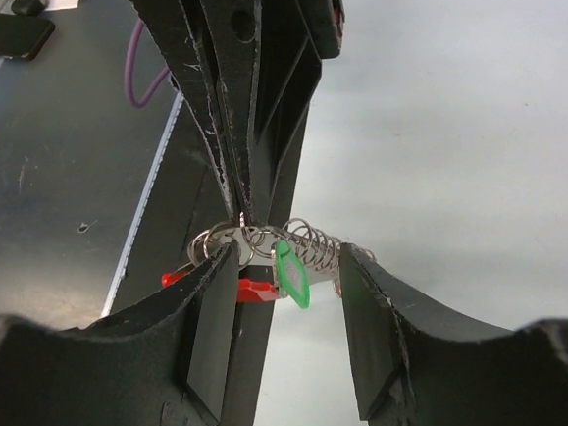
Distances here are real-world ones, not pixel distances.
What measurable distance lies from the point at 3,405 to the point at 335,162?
366 millimetres

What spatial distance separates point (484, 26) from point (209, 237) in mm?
409

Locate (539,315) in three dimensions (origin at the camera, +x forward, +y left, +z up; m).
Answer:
(0.288, -0.196, -0.079)

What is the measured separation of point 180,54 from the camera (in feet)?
0.431

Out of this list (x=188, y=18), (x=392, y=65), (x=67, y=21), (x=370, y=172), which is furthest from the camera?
(x=67, y=21)

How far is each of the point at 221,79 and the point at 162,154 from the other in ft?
1.084

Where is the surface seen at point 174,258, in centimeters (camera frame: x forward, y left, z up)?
(37.9, 10.8, -4.5)

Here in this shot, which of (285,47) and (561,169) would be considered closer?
(285,47)

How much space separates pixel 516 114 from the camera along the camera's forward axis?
0.359 meters

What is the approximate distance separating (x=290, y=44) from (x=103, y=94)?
0.438 meters

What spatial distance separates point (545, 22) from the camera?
39.4 cm

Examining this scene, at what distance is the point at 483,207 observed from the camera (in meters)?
0.332

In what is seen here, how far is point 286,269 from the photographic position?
17.4cm

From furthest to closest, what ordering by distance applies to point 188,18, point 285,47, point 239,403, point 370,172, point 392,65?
point 392,65, point 370,172, point 239,403, point 285,47, point 188,18

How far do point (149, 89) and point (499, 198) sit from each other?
38.9 cm

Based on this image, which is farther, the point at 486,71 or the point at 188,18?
the point at 486,71

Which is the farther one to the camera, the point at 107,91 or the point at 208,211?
the point at 107,91

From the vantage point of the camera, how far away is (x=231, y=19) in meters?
0.119

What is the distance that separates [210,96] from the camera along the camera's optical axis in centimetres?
13.8

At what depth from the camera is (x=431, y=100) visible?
1.273ft

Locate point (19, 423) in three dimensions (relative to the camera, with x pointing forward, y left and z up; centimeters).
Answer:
(3.7, 2.5, -2.0)

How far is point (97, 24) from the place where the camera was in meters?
0.582

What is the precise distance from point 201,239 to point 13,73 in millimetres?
587
